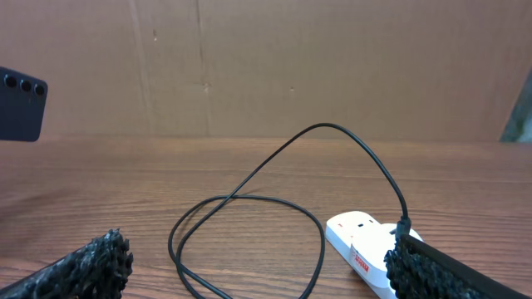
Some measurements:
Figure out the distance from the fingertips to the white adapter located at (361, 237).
about 8.4 in

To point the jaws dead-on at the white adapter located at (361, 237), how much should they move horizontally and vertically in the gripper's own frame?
3.9 in to the right, then 5.0 in down

